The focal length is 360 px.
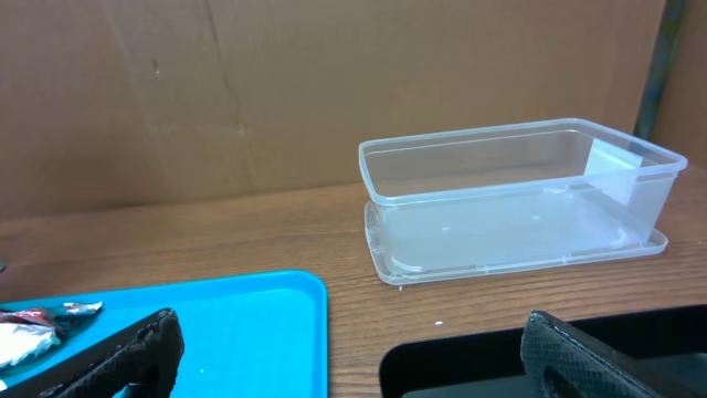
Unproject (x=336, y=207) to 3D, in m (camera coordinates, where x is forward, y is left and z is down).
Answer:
(0.565, 0.022, 0.015)

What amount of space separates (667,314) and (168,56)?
0.637 metres

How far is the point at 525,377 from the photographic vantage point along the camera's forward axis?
27.0cm

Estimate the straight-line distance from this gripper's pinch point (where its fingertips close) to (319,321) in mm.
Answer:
259

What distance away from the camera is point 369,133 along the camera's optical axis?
59.1cm

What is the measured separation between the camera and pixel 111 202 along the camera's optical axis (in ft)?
2.096

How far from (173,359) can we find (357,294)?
0.297 meters

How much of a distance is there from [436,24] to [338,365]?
0.467m

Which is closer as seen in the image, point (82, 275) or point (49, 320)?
point (49, 320)

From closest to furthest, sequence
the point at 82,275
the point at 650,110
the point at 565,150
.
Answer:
the point at 82,275 → the point at 565,150 → the point at 650,110

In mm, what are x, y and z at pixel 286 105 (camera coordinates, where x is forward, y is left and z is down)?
(565, 100, -145)

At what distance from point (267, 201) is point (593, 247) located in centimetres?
46.4

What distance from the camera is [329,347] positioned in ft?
1.040

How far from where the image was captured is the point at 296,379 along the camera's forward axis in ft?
0.950

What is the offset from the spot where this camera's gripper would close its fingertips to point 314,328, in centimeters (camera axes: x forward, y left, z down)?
(24.3, 3.4, 8.9)

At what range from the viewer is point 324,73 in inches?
21.41

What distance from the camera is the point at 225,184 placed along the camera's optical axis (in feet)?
2.054

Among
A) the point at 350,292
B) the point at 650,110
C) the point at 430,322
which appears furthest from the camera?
the point at 650,110

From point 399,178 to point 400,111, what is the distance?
0.136m

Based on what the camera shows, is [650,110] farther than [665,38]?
Yes

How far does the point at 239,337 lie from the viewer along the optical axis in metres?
0.337

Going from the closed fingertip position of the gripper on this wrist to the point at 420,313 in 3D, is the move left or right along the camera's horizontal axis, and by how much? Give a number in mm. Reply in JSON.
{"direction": "right", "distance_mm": 67}

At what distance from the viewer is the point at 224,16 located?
0.500m

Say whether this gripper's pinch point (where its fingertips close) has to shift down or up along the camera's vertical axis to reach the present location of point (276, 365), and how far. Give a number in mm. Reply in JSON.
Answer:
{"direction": "down", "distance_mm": 108}

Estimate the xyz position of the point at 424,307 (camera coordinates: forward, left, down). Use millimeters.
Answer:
(349, -72, 107)

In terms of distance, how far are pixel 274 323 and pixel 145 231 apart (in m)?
0.330
